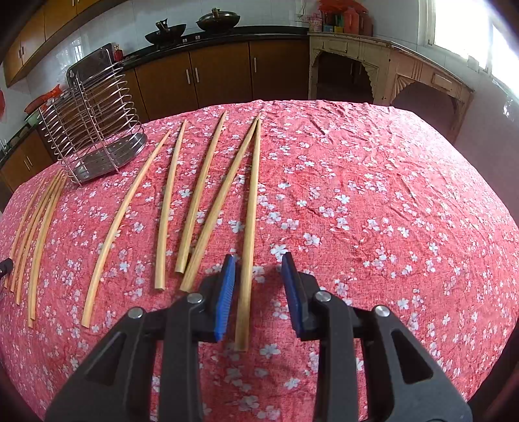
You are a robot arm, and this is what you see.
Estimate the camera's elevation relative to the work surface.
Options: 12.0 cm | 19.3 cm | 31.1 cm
12.0 cm

